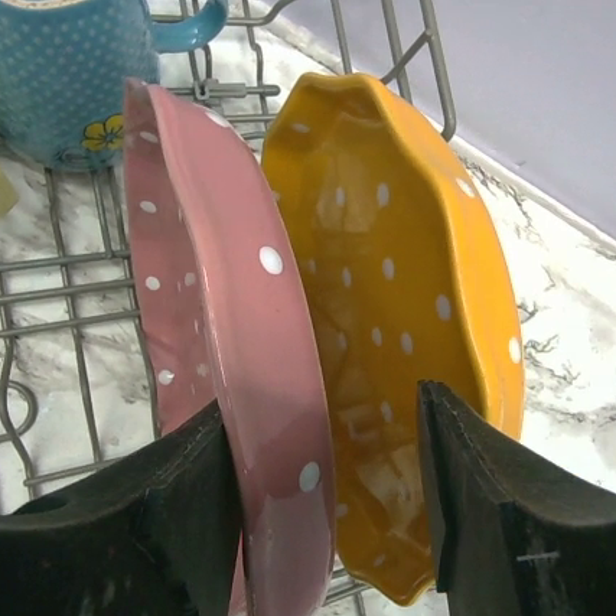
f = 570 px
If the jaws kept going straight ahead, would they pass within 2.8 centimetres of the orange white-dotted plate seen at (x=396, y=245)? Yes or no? yes
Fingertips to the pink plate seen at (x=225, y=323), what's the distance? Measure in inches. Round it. around 2 inches
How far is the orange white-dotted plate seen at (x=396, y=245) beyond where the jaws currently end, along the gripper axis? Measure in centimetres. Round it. around 6 centimetres
